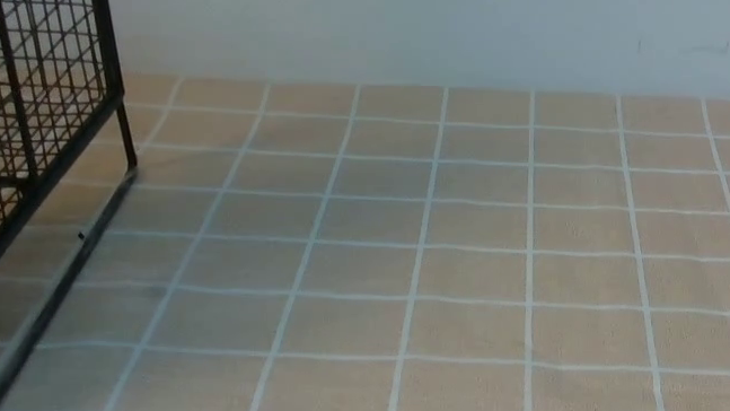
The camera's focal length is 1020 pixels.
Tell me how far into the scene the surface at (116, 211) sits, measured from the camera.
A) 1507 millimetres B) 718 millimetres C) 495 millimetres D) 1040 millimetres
C

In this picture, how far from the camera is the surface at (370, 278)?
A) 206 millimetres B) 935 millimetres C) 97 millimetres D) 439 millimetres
D

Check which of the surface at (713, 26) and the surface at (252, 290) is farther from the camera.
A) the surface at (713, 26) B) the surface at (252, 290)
A

